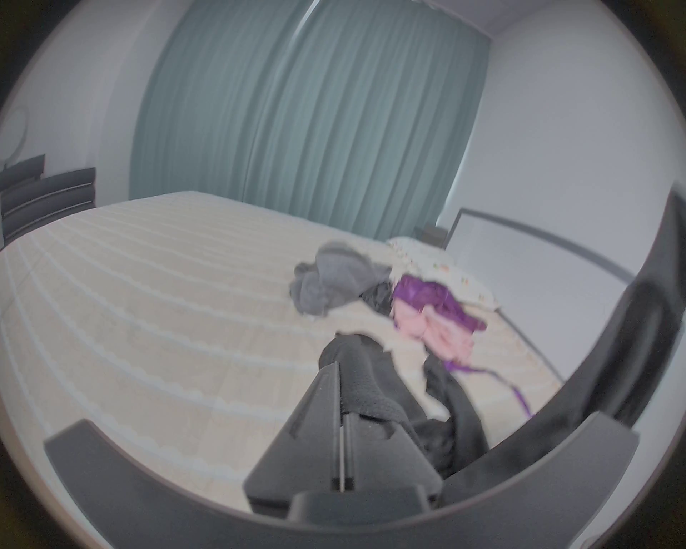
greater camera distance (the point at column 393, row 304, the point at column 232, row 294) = the point at column 393, row 304
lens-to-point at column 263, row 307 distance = 34.3 cm
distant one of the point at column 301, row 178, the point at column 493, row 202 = the point at column 301, row 178
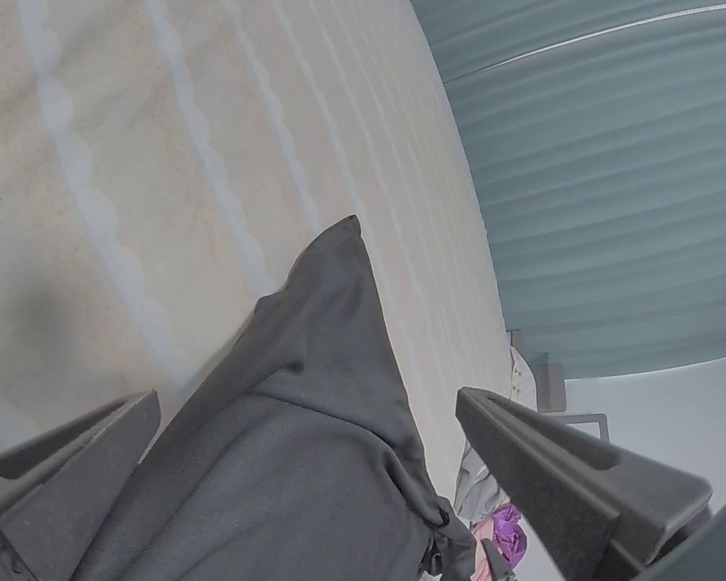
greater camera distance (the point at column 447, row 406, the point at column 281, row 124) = the point at column 447, row 406
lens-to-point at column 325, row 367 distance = 22.8 cm
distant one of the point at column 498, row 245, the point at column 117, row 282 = the point at column 498, row 245
